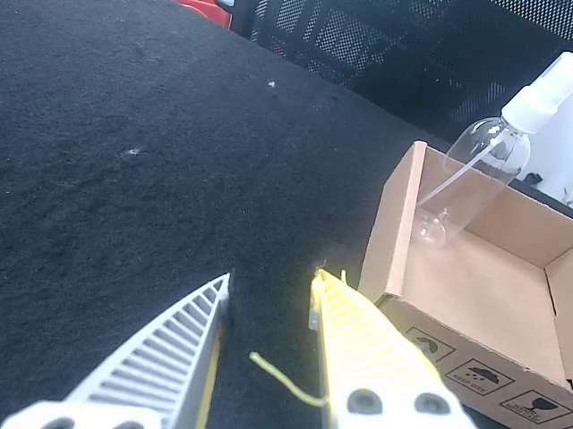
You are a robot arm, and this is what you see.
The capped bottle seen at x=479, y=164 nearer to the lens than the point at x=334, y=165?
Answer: Yes
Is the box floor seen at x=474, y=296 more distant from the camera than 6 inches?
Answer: Yes
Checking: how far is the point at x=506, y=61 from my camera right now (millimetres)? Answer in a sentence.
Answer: The point at x=506, y=61 appears at a camera distance of 485 millimetres.
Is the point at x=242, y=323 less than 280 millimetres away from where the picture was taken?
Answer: Yes
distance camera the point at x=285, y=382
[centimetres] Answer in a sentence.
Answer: In camera coordinates, the point at x=285, y=382 has a depth of 19.0 centimetres.
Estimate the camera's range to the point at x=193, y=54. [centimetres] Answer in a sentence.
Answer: The depth of the point at x=193, y=54 is 33.7 centimetres.
